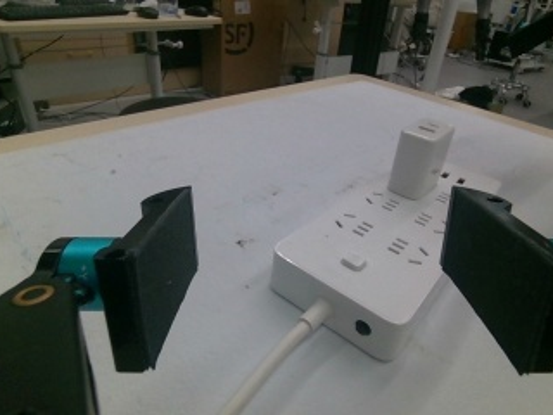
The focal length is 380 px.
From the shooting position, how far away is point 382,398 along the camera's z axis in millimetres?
181

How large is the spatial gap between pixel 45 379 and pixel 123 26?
1.51 meters

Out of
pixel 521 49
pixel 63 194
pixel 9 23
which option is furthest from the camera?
pixel 9 23

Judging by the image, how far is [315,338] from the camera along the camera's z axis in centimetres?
20.9

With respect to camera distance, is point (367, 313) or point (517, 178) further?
point (517, 178)

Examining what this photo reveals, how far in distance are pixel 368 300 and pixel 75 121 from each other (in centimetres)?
229.9

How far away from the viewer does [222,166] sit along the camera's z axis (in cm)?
37.1

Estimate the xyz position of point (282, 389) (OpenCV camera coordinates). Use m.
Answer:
(0.003, 0.089, 0.182)

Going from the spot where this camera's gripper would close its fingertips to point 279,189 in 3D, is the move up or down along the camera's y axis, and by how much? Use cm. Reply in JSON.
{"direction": "up", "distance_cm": 2.4}

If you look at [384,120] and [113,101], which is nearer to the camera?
[384,120]

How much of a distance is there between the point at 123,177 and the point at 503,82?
12.419 feet

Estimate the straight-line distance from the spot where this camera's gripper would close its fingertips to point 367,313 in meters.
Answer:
0.10

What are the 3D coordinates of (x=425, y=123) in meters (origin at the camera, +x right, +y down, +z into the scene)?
(0.114, -0.064, 0.283)

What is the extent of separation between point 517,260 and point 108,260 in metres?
0.08

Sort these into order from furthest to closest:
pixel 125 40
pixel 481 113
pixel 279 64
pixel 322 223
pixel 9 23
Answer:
pixel 279 64, pixel 125 40, pixel 9 23, pixel 481 113, pixel 322 223

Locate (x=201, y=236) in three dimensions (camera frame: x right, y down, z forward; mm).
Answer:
(-55, 21, 279)

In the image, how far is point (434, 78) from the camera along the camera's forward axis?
89.65 inches

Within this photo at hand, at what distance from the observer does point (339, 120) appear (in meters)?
0.51

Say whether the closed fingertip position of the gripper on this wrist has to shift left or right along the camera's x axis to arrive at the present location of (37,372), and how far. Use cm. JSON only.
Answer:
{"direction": "left", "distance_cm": 4.4}

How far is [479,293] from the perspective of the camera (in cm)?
8.9

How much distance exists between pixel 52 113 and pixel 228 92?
3.692 feet

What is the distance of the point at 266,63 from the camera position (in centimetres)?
280.2

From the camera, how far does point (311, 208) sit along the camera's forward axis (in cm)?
32.0

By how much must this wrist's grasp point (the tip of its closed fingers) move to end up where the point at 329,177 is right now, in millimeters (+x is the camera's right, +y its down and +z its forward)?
(39, -37, 255)

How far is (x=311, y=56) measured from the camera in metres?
3.08

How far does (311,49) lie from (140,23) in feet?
6.34

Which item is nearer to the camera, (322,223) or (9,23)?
(322,223)
